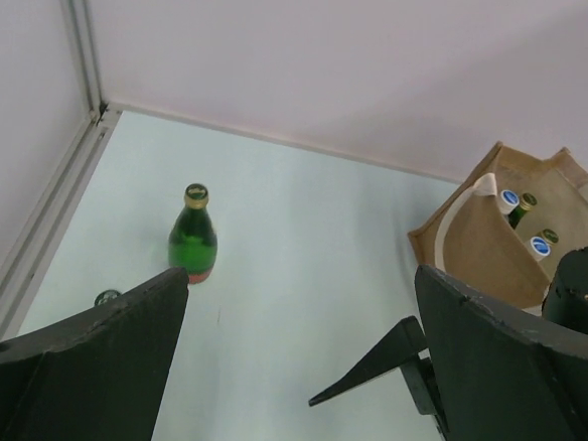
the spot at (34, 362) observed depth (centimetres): 7
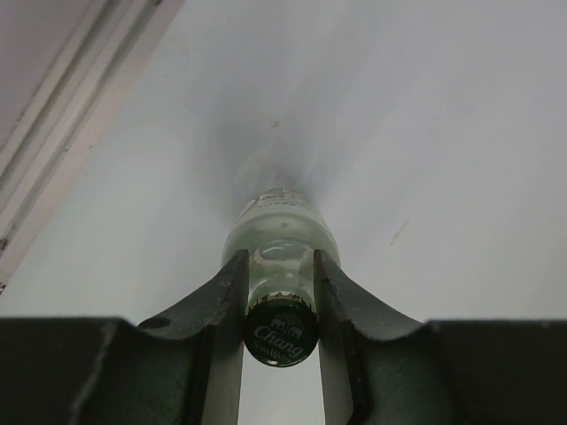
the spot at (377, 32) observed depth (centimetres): 26
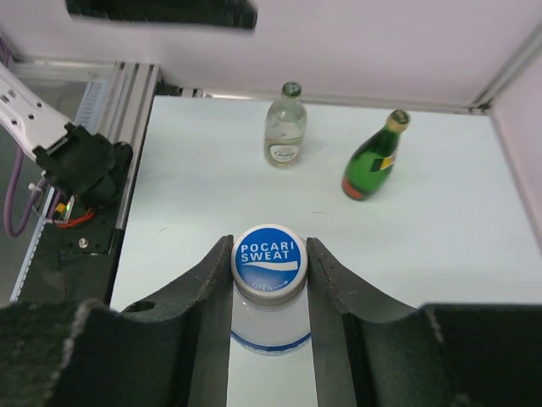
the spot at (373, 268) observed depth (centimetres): 53
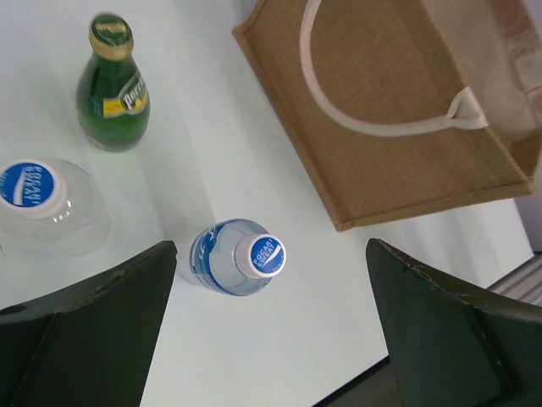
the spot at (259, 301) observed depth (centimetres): 43
